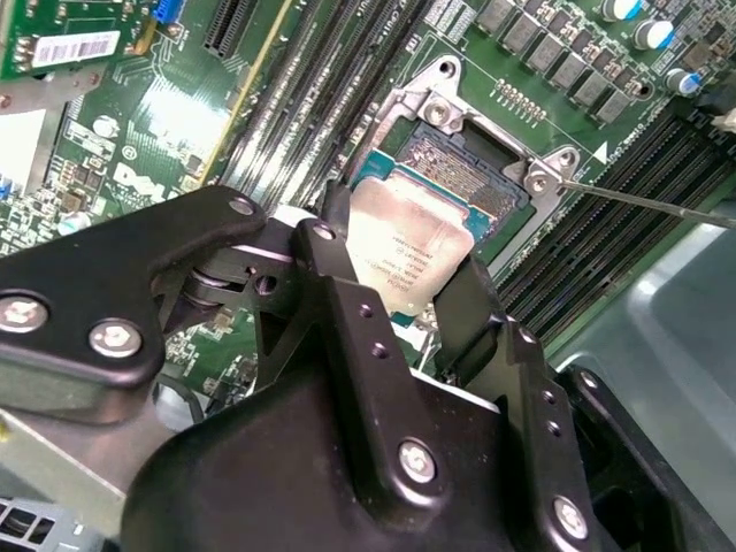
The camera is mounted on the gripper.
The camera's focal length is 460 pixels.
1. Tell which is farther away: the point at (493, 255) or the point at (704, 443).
point at (493, 255)
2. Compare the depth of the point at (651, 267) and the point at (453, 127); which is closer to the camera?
point at (453, 127)
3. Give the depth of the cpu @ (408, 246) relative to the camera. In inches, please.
5.8
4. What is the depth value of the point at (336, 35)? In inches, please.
5.8
